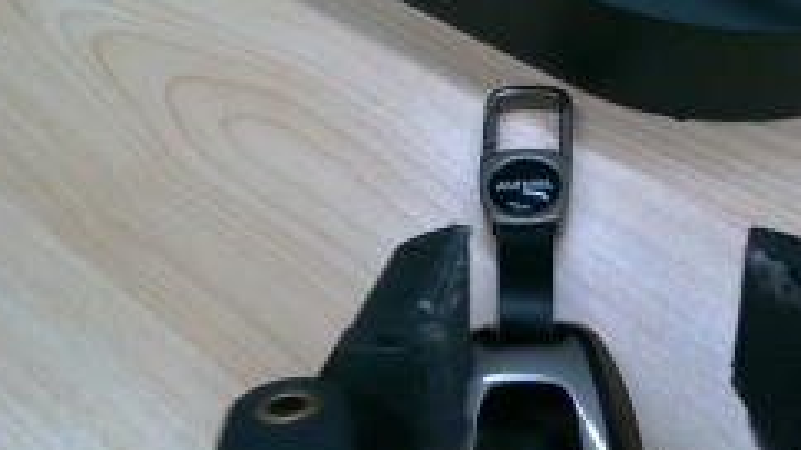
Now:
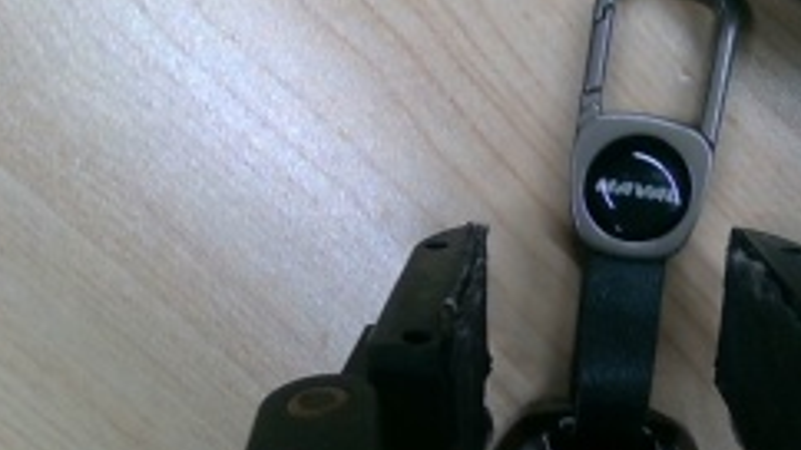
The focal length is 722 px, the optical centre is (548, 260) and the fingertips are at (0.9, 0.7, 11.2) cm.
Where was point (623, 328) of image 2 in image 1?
[530, 270]
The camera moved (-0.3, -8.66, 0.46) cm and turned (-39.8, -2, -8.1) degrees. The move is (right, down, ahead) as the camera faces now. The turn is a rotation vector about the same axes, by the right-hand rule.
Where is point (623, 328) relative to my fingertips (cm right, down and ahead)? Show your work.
Match in image 1: (530, 270)
Lens distortion: small
Corrected for the turn = (530, 270) rotated by (39.8, 2, 8.1) degrees = (597, -324)
Shift in y = -324 - 328 = -652 px
Pixels from centre = -324 - 260 = -584 px
Depth = (focal length * move down - pixels from centre * move ahead) / shift = (722 * (-8.66) - (-584) * 0.46) / (-652) = (-6252.52 - (-268.64)) / (-652) = -5983.88 / (-652) = 9.2 cm
Right of the camera = (x - centre x) * depth / focal length = (623 - 548) * 9.2 / 722 = 1.0 cm
Down from the camera = (y - centre y) * depth / focal length = (328 - 260) * 9.2 / 722 = 0.9 cm
From the fingertips = (right, down, depth) - fingertips = (1.0, 0.9, 9.2) - (0.9, 0.7, 11.2) = (0.1, 0.2, -2.0) cm
Is that point where the fingertips would close? yes
